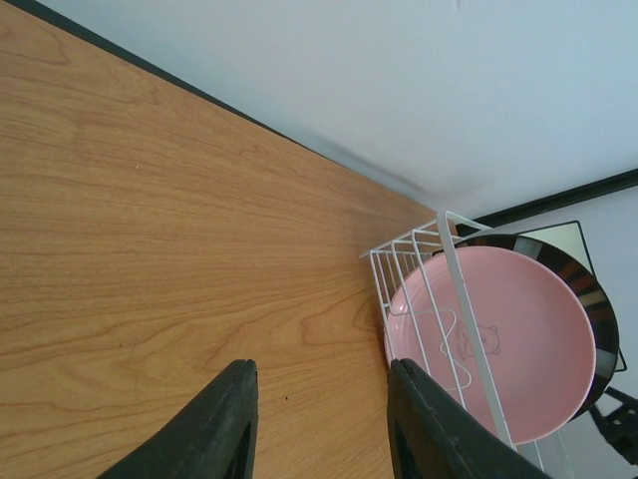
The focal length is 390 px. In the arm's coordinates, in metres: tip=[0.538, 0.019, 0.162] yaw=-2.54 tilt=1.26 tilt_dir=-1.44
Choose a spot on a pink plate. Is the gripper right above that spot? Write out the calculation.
Pink plate: pixel (536, 338)
Where the gripper would land: (49, 430)
Offset right in the picture ≈ 0.365 m
Offset up in the picture ≈ 0.111 m
Picture right, in the arm's axes = (cos(yaw), sin(yaw)) = (cos(-2.54), sin(-2.54)) = (-0.824, -0.566)
Picture up, in the arm's axes = (-sin(yaw), cos(yaw)) = (0.566, -0.824)
Move = offset right * picture right + offset up * picture up = 0.365 * (-0.824, -0.566) + 0.111 * (0.566, -0.824) = (-0.238, -0.298) m
Goal = tip + move = (0.538, 0.019) + (-0.238, -0.298) = (0.300, -0.279) m
Distance to move = sqrt((-0.238)^2 + (-0.298)^2) = 0.381 m
Lined up (within 0.02 m)? 0.381 >= 0.02, so no
